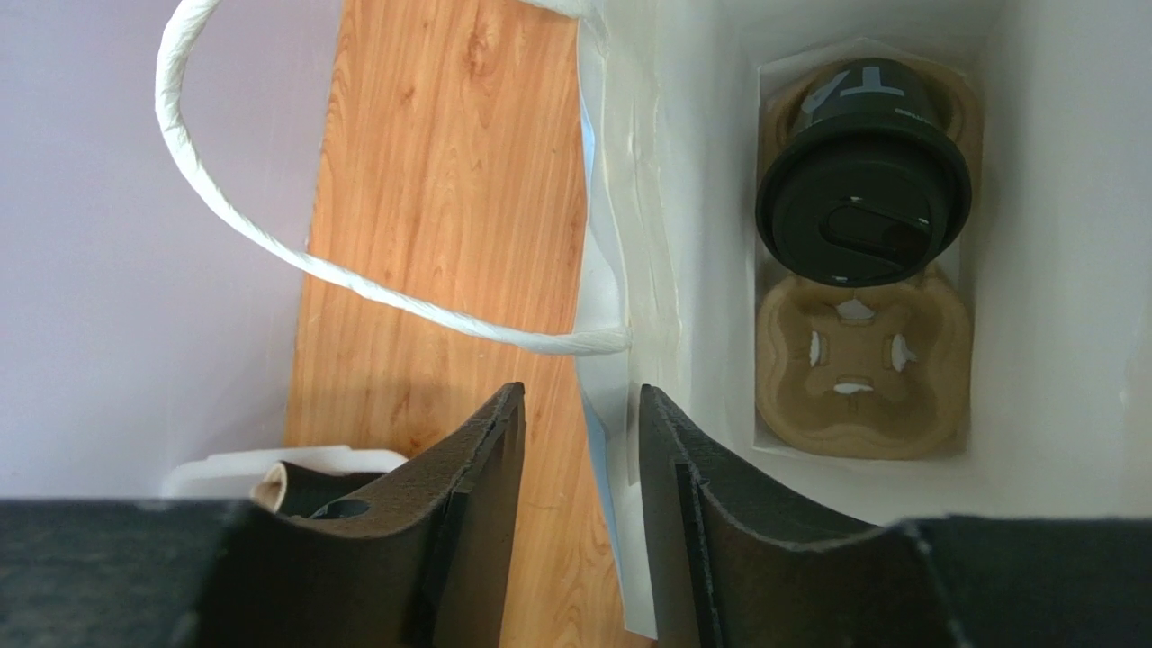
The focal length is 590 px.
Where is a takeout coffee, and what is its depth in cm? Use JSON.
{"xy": [862, 175], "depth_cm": 24.1}
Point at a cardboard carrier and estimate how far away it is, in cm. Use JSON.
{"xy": [862, 357], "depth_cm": 35.4}
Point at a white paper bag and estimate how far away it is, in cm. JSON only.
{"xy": [677, 203], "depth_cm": 19.8}
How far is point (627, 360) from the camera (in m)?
0.15
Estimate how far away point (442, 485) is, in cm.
8.3
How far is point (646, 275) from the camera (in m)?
0.17
